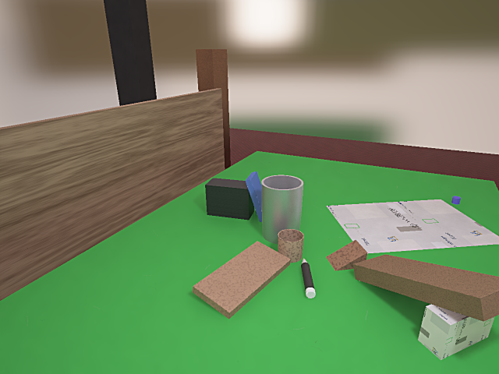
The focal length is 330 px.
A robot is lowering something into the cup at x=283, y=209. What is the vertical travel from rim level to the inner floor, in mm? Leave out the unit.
110
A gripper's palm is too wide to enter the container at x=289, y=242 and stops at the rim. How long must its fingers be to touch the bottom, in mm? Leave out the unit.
40
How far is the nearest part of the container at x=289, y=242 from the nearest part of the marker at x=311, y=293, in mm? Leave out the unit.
7
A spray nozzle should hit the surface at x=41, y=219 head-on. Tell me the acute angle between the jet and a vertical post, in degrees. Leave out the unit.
90
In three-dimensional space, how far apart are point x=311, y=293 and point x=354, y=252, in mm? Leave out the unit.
128
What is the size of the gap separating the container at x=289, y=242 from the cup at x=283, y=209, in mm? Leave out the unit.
15
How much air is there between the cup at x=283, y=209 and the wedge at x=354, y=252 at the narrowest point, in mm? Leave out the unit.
73
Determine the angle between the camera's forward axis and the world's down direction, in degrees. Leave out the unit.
68
